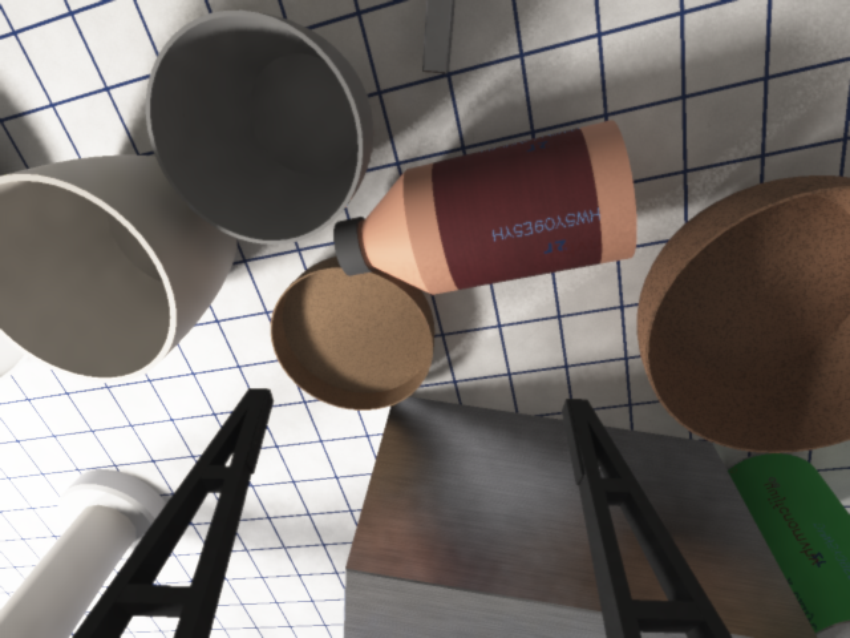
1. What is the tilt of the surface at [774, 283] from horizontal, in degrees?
0
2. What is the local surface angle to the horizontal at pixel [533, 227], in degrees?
3
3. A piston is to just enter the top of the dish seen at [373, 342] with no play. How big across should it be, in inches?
4.0
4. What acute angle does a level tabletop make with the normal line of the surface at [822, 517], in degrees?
0
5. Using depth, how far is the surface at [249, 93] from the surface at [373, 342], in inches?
6.3
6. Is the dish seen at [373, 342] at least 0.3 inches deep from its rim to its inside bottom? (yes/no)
yes
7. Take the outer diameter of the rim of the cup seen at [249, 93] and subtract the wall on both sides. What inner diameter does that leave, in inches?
3.6
